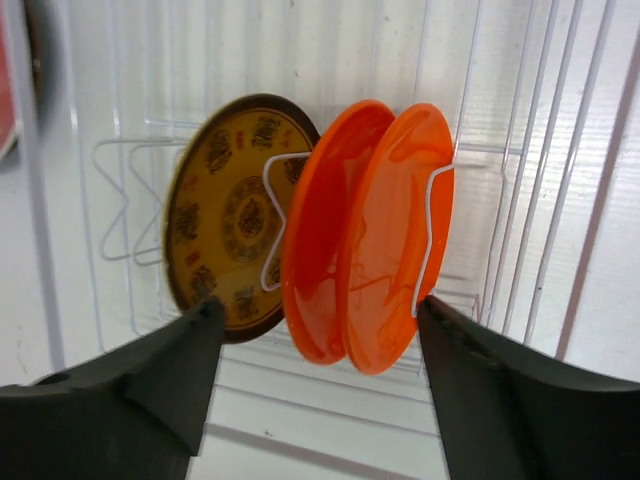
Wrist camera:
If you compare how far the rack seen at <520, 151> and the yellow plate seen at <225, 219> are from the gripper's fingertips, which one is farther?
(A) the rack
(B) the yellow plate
(A) the rack
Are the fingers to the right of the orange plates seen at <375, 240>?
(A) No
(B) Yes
(A) No
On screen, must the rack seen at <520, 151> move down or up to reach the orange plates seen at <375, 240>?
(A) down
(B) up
(A) down
